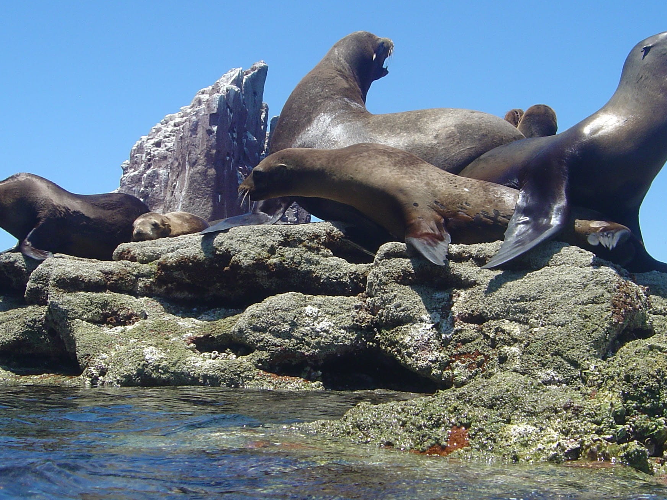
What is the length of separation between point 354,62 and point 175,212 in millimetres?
3063

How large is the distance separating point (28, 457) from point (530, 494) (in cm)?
181

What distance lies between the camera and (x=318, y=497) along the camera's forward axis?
2552mm

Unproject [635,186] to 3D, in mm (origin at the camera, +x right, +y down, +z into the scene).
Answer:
(2472, -523, 6587)

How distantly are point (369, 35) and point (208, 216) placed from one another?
11.7ft

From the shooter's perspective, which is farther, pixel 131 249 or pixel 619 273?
pixel 131 249

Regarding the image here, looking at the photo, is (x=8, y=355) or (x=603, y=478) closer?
(x=603, y=478)

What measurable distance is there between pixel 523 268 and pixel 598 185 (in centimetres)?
162

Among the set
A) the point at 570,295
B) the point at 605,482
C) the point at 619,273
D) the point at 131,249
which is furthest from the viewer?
the point at 131,249

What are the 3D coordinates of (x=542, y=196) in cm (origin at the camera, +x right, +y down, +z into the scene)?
(158, -41, 604)

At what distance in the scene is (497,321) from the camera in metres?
4.64

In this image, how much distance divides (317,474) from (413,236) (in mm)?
2919

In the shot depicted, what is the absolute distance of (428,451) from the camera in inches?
133

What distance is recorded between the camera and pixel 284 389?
507 centimetres

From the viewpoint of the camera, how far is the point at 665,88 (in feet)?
22.2

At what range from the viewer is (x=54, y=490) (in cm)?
254

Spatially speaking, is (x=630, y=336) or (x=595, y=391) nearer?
(x=595, y=391)

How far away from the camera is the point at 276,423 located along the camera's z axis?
12.7 feet

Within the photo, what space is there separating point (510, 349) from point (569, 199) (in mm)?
2130

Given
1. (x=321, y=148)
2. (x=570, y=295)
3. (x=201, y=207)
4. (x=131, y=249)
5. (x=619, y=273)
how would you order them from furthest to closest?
(x=201, y=207) > (x=321, y=148) > (x=131, y=249) > (x=619, y=273) > (x=570, y=295)

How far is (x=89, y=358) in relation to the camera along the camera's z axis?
5.48 metres

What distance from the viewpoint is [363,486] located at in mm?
2696

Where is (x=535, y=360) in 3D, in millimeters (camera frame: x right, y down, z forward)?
(1023, 559, 4101)
